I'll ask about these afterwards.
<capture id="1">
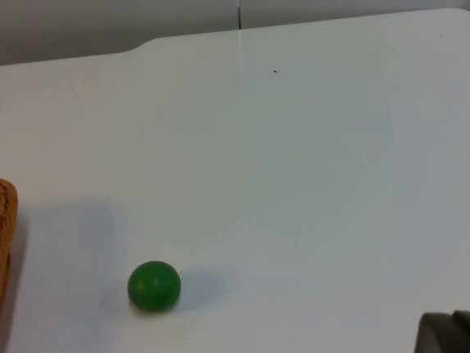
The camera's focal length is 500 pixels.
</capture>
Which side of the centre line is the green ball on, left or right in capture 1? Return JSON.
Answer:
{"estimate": "left"}
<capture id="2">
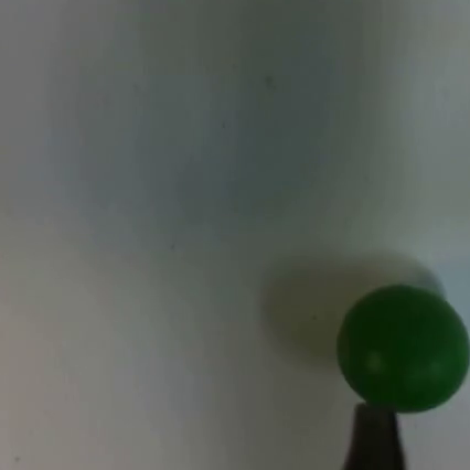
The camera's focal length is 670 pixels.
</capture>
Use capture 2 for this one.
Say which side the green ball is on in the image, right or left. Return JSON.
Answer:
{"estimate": "right"}
